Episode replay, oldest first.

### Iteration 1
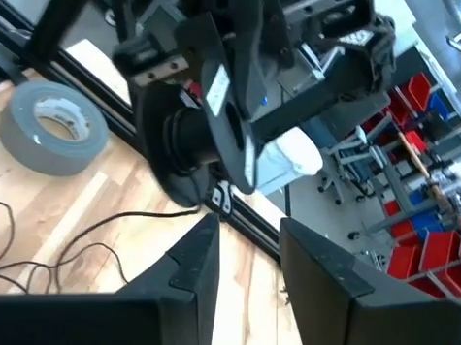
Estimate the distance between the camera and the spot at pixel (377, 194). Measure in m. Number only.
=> 3.87
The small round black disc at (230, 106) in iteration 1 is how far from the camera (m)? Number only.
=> 0.17
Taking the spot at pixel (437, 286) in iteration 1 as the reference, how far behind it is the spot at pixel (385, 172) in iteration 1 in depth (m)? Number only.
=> 0.85

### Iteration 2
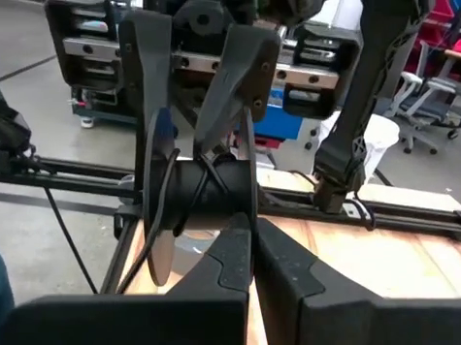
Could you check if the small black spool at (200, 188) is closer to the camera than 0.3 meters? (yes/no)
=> Yes.
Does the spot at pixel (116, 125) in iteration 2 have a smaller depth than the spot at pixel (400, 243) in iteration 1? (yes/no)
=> Yes.
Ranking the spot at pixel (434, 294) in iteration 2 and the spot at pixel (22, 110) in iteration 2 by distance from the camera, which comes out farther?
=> spot at pixel (22, 110) in iteration 2

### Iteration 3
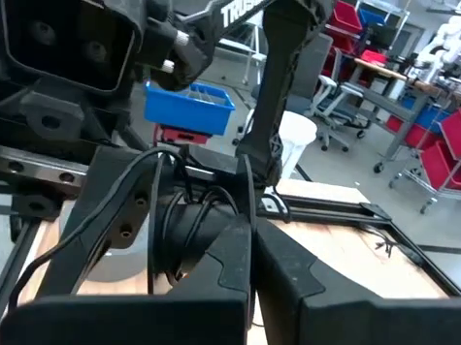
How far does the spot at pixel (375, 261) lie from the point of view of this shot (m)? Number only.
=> 0.63

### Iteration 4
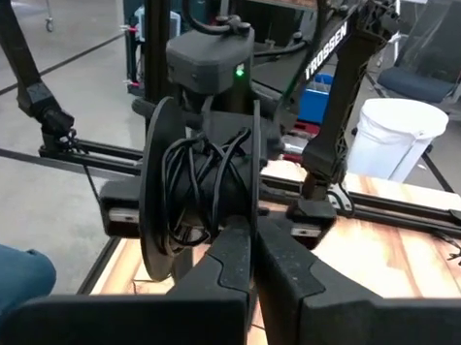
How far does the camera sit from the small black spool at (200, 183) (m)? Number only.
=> 0.12
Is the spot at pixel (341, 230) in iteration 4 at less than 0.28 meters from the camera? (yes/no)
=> No.
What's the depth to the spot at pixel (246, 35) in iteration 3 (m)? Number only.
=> 4.96
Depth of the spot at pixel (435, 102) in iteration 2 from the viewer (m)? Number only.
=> 3.39
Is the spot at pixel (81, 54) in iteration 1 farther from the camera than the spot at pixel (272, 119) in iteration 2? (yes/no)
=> No.
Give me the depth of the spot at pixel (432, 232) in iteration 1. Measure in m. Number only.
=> 2.95
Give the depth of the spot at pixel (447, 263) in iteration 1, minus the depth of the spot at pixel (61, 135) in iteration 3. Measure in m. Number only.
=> 2.50
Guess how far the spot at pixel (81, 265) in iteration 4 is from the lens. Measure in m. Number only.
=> 1.37
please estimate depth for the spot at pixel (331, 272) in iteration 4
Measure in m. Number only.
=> 0.07
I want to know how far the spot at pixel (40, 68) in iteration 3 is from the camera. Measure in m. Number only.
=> 0.13
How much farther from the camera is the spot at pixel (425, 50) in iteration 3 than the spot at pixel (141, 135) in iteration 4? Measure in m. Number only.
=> 0.79
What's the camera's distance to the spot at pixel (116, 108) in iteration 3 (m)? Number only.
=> 0.14
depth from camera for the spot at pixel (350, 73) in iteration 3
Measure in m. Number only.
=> 3.95
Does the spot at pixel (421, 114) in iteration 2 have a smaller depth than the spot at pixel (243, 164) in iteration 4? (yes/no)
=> No.
